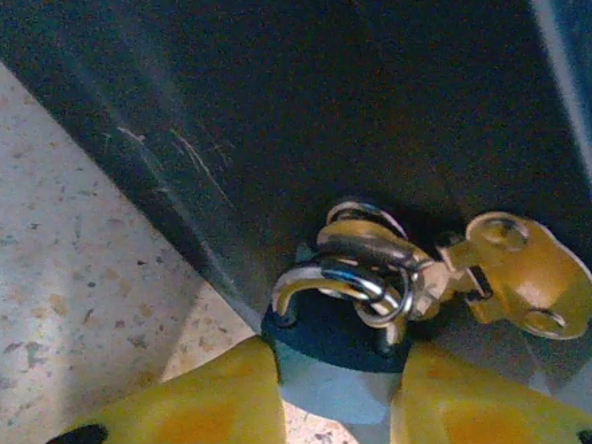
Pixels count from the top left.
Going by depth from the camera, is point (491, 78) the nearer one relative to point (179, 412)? Yep
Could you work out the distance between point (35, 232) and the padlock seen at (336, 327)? Looks like 1.9 in.
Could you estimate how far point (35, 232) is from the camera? That's 3.2 in.
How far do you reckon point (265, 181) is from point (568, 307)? Straight line: 1.7 in.
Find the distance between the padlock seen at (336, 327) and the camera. 3.3 in from the camera.
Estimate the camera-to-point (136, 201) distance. That's 3.7 in.
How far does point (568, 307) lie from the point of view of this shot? Roughly 2.5 in.
